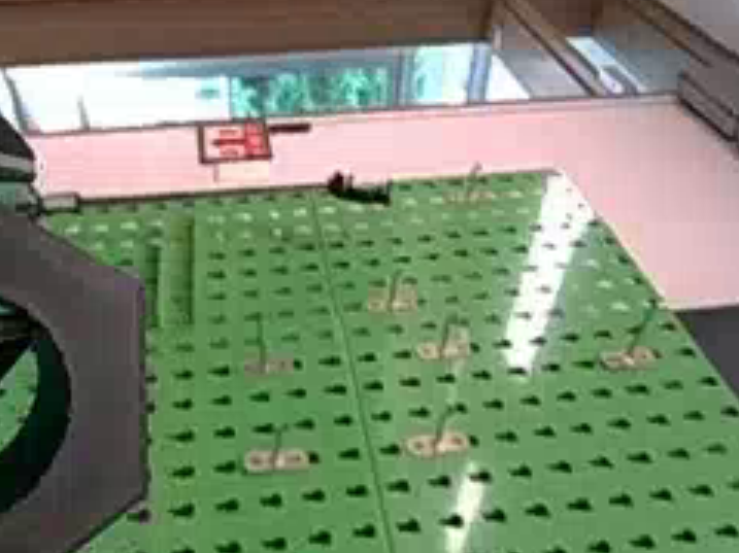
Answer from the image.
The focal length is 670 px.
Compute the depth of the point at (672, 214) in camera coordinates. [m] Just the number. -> 1.38
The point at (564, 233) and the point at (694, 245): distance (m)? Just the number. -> 0.30
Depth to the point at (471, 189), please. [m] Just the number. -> 1.26
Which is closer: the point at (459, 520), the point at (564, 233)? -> point at (459, 520)
